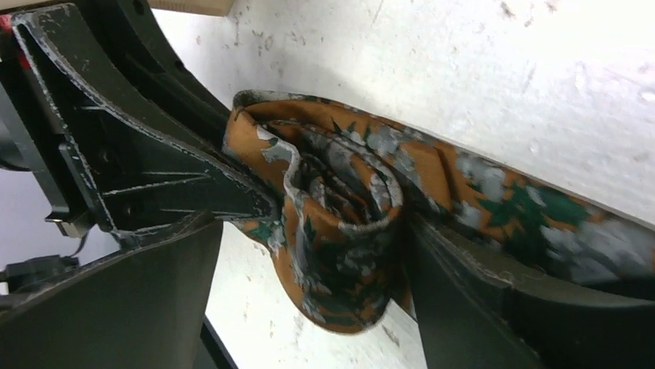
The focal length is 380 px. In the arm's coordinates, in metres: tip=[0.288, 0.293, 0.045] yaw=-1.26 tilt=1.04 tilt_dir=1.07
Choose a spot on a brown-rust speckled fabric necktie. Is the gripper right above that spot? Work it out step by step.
Brown-rust speckled fabric necktie: at (354, 169)
Going straight down, the gripper lands at: (372, 201)
Error right in the picture ≈ 0.006 m (as if seen from straight overhead; perspective puts the point's pixel left of the landing spot)
Error up in the picture ≈ 0.017 m
Picture right, in the arm's axes = (cos(yaw), sin(yaw)) = (cos(-1.26), sin(-1.26)) = (0.306, -0.952)
Picture up, in the arm's axes = (-sin(yaw), cos(yaw)) = (0.952, 0.306)
Move = error right × picture right + error up × picture up = 0.006 × (0.306, -0.952) + 0.017 × (0.952, 0.306) = (0.018, -0.001) m
New position = tip + move = (0.288, 0.293) + (0.018, -0.001) = (0.306, 0.292) m
Length of the move = √(0.018² + (-0.001)²) = 0.018 m
Lined up (within 0.02 m)? 0.018 < 0.02, so yes
